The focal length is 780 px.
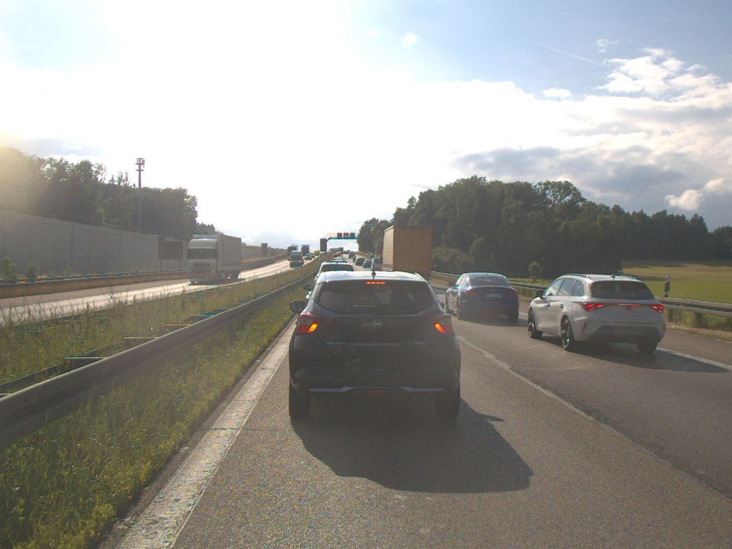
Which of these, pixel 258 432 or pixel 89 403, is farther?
pixel 258 432

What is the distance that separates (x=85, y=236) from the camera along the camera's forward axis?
7659 centimetres

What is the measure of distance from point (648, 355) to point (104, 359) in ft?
34.6

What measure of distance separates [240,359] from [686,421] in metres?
6.57

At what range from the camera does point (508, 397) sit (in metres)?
9.19

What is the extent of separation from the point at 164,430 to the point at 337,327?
1.86 m

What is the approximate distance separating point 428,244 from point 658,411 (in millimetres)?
42530

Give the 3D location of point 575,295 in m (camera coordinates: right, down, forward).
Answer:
(4.03, 0.38, 14.83)

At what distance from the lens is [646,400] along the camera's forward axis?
9.10m

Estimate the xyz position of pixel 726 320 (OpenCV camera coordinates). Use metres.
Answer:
(9.45, 1.15, 20.16)

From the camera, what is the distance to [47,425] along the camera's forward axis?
5349mm

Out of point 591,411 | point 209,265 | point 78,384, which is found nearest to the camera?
point 78,384

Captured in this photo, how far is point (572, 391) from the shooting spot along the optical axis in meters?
9.76

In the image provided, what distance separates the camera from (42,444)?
534 centimetres

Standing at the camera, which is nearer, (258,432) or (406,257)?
(258,432)

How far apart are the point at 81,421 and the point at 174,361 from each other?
3.40m

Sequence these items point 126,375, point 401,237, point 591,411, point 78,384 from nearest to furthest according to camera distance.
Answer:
point 78,384
point 126,375
point 591,411
point 401,237

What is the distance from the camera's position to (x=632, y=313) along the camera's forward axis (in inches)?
551

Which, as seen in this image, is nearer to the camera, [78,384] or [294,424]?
[78,384]

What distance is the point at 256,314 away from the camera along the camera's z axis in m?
18.2

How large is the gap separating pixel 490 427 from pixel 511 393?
2235mm

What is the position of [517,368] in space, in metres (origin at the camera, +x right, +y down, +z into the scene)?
(2.34, 1.39, 11.97)

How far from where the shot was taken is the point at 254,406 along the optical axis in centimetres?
861
